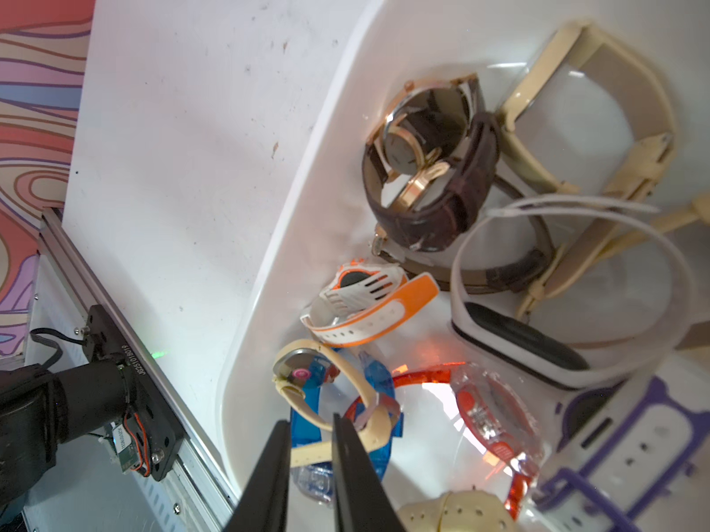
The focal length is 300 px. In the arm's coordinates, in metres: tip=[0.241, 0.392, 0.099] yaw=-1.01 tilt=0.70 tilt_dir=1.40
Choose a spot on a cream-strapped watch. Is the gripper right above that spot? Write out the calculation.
Cream-strapped watch: pixel (582, 47)
Spot straight below the gripper: (399, 360)
Offset right in the image ≈ 0.072 m
Offset up in the image ≈ 0.126 m
Image right, in the arm's axes = (cos(yaw), sin(yaw)) = (cos(-1.01), sin(-1.01)) = (0.532, -0.847)
Image up, in the arm's axes = (-sin(yaw), cos(yaw)) = (0.847, 0.532)
Move = offset right × image right + offset up × image up = 0.072 × (0.532, -0.847) + 0.126 × (0.847, 0.532) = (0.145, 0.006) m
Target = tip + move = (0.241, 0.392) + (0.145, 0.006) = (0.386, 0.398) m
Length of the move = √(0.145² + 0.006²) = 0.145 m
Lined up (within 0.02 m)? 0.145 ≥ 0.02, so no
